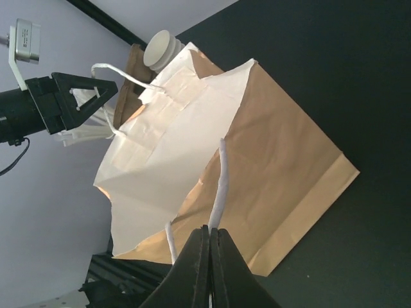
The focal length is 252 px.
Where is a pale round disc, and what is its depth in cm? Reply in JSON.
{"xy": [160, 50], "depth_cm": 53.5}
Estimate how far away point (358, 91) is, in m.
0.389
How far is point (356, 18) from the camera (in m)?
0.428
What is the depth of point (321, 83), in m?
0.435
